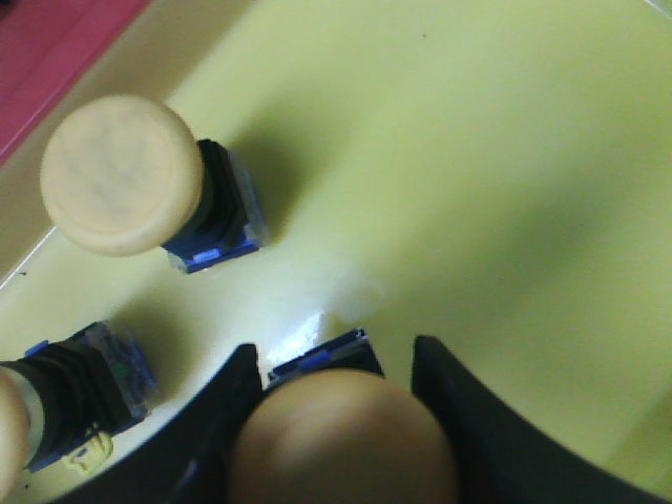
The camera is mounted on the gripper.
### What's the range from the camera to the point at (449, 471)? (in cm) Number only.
8.2

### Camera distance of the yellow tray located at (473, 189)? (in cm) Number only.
18.5

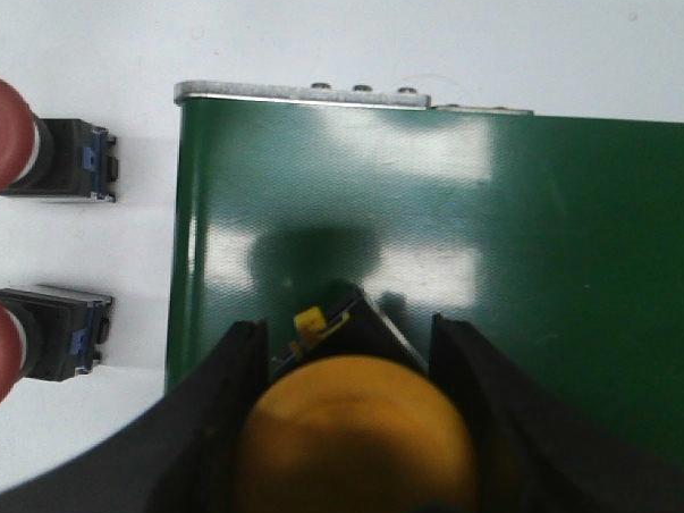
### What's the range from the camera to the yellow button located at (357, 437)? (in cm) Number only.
9.3

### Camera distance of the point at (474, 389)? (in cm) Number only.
10.0

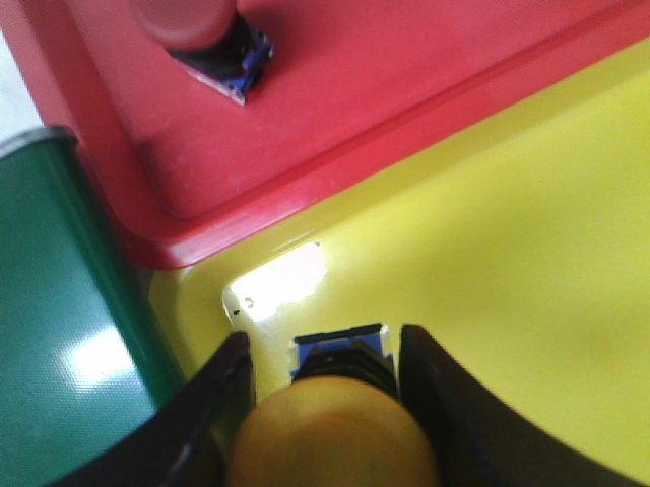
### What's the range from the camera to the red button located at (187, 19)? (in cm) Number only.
17.2

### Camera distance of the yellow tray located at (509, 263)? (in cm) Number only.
23.2

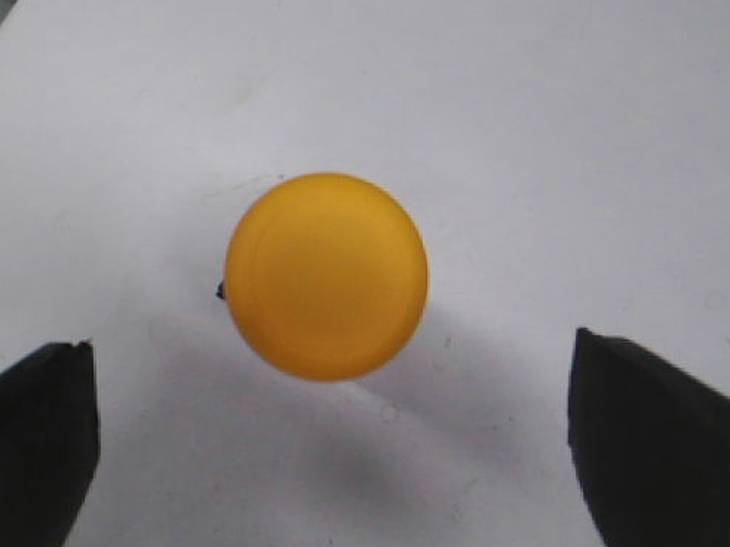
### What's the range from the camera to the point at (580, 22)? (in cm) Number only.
23.2

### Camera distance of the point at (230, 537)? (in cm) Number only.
20.1

